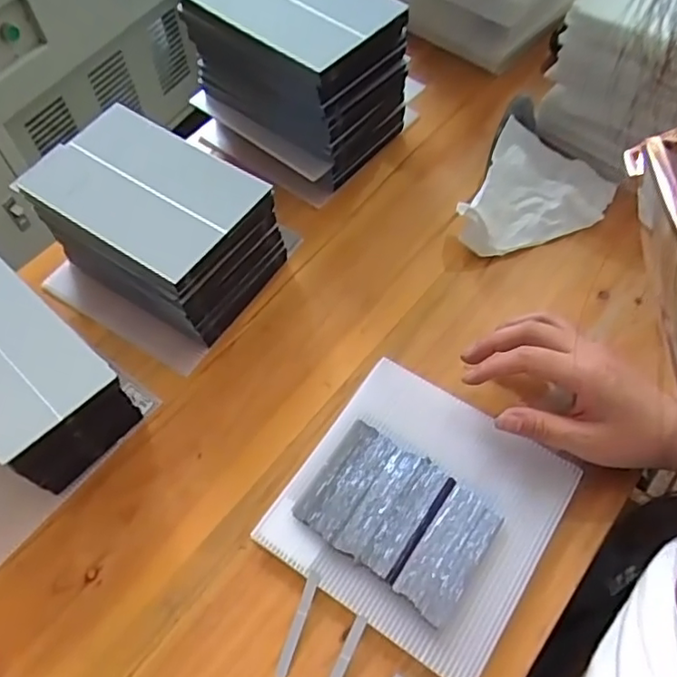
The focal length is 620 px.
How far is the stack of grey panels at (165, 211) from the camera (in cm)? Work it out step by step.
Edges: (50, 151), (265, 285)
Actual span ≈ 19.7 cm
Span in the image = √((265 − 50)² + (285 − 151)²) = 253 px
Depth = focal length × actual span / span in the image = 620 × 19.7 / 253 = 48.3 cm
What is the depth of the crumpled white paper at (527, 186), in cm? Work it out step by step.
Edges: (550, 147), (479, 257)
Actual span ≈ 11.1 cm
Span in the image = √((550 − 479)² + (257 − 147)²) = 131 px
Depth = focal length × actual span / span in the image = 620 × 11.1 / 131 = 52.5 cm
